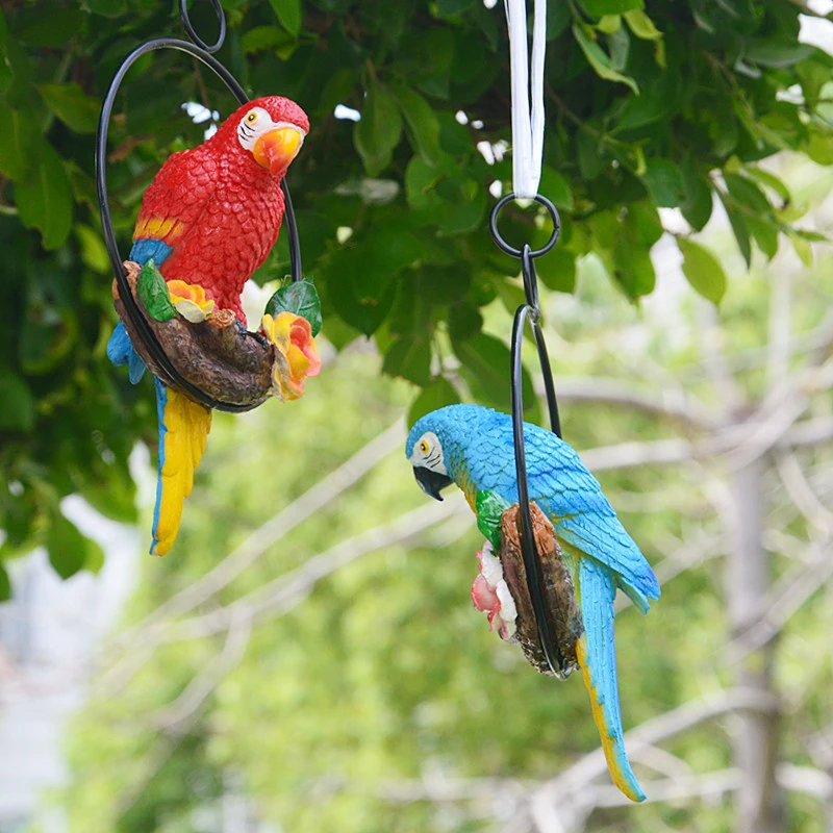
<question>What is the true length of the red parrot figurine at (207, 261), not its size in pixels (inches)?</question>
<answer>8.1 inches.</answer>
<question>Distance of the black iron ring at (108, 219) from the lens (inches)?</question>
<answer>28.4 inches.</answer>
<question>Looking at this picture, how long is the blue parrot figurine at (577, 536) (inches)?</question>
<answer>7.5 inches.</answer>
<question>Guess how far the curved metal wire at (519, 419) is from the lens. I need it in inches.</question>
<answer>28.7 inches.</answer>
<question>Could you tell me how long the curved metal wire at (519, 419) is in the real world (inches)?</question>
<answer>8.1 inches.</answer>
